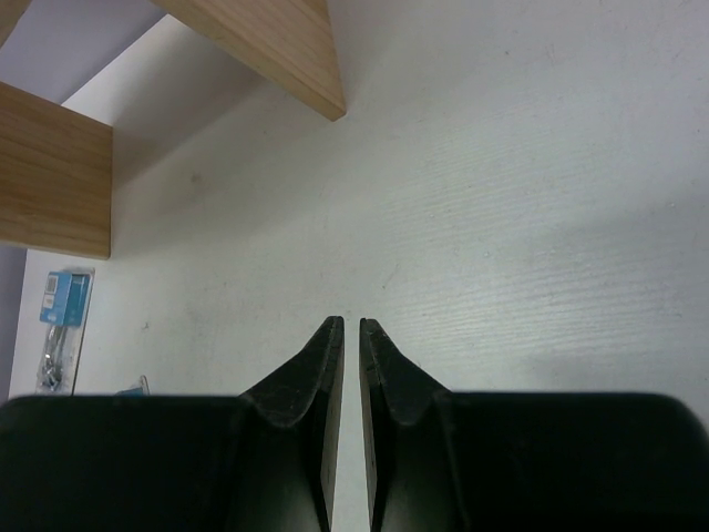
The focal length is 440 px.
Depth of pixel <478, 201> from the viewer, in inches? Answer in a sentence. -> Pixel <478, 201> sits about 11 inches away.
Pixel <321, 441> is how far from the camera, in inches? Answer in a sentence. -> I'd estimate 4 inches.
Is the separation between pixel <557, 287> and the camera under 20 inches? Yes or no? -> Yes.
